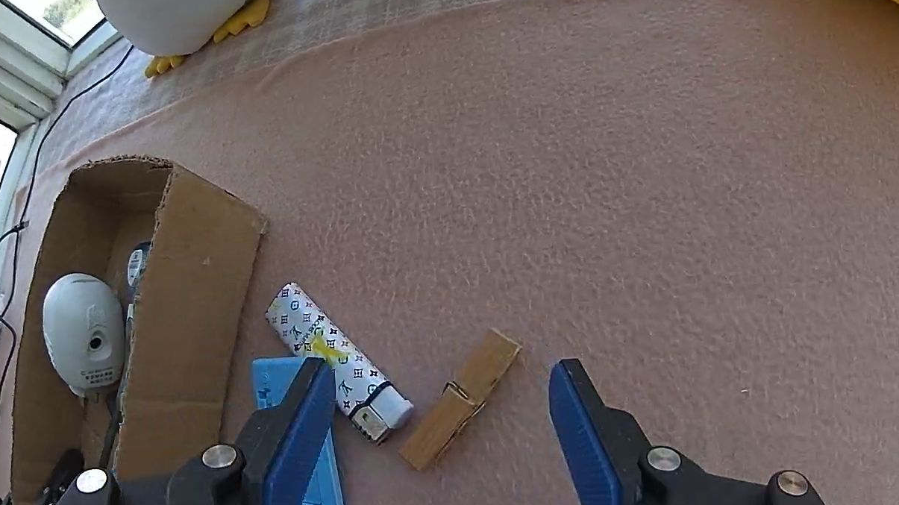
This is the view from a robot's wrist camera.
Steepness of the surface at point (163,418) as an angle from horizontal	87 degrees
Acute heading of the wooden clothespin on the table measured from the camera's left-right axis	54 degrees
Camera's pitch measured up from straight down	26 degrees
